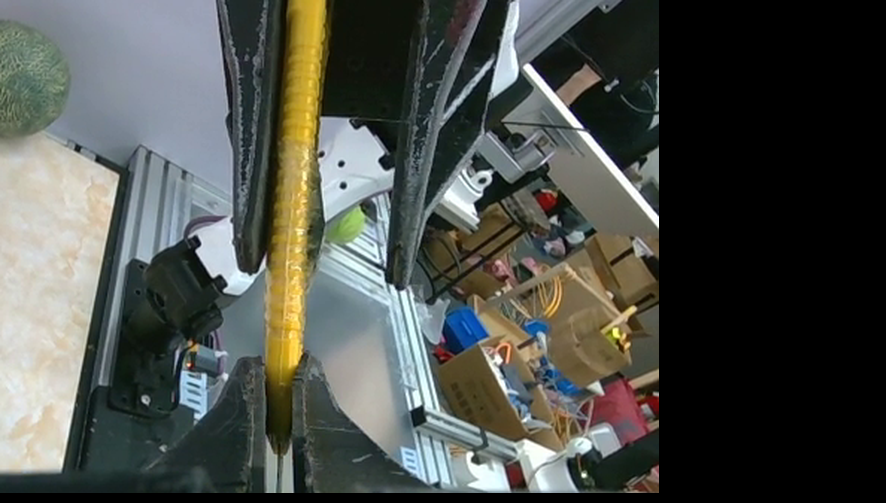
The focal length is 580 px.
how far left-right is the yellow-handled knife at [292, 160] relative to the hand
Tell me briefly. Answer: 2 millimetres right or so.
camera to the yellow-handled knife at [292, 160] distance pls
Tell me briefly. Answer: About 137 millimetres from the camera.
